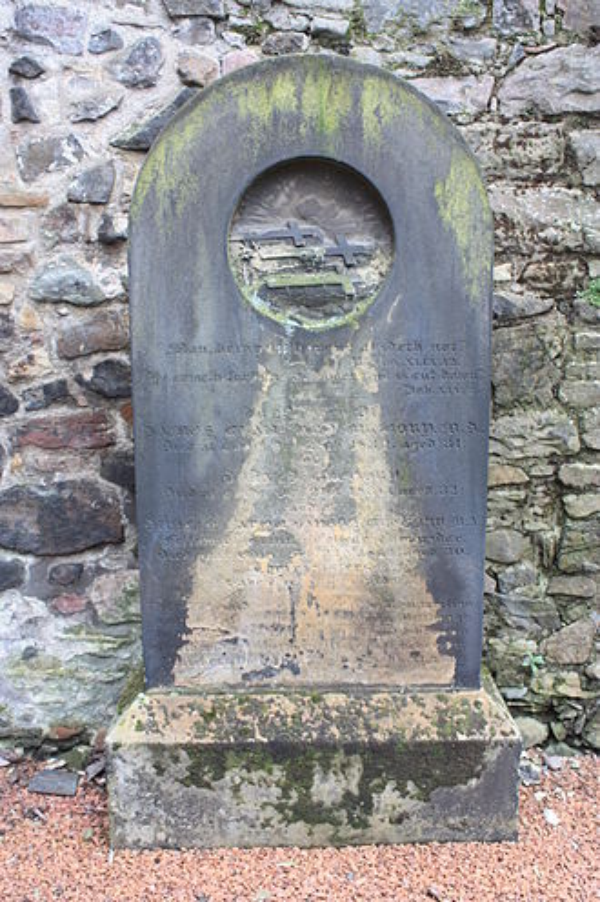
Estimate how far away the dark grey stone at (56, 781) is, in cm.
274.8
